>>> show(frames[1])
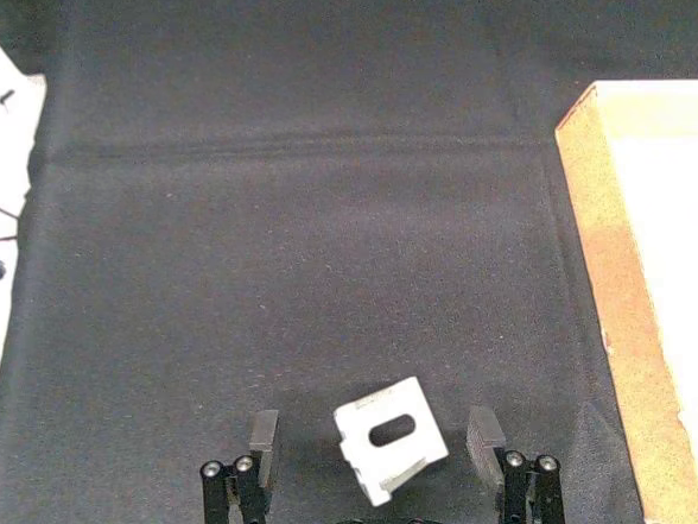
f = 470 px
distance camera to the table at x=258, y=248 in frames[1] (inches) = 8.9
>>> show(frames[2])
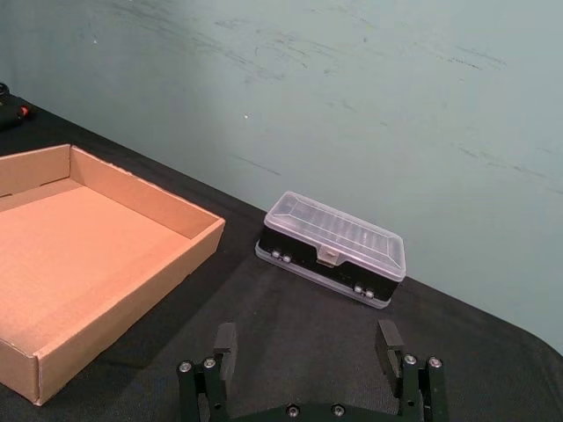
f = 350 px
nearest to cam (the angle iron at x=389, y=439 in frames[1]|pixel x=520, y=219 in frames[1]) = angle iron at x=389, y=439 in frames[1]
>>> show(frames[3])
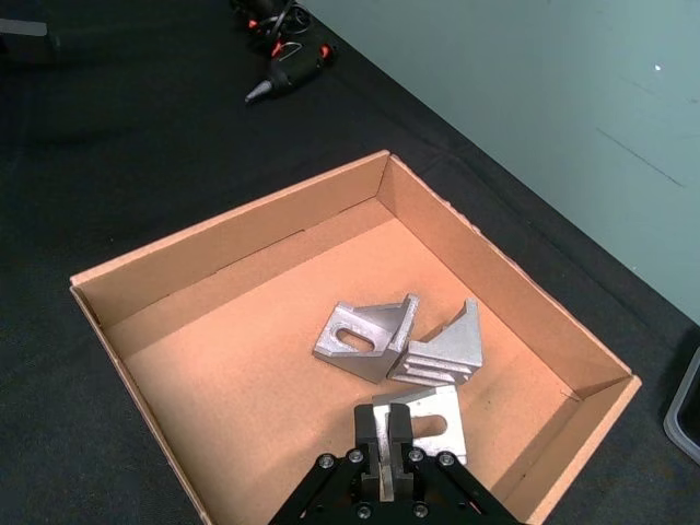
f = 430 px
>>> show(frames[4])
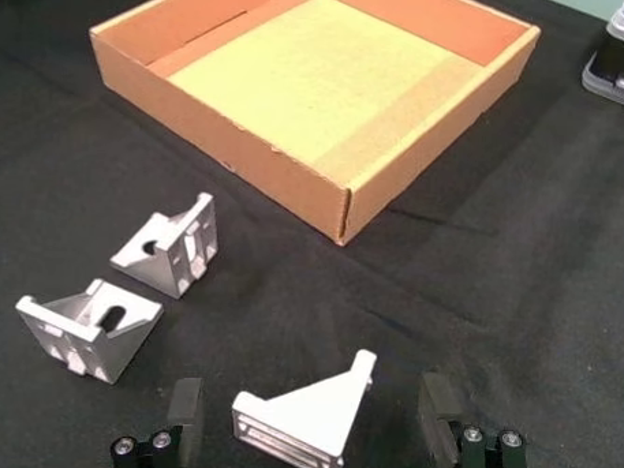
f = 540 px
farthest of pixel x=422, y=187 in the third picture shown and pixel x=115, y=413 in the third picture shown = pixel x=422, y=187 in the third picture shown
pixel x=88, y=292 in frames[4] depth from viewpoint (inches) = 9.2
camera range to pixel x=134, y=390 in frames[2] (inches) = 8.4
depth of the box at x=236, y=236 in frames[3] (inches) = 9.5
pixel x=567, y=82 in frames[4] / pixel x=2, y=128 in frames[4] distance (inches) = 14.6
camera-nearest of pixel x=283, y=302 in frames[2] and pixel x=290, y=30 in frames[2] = pixel x=283, y=302 in frames[2]
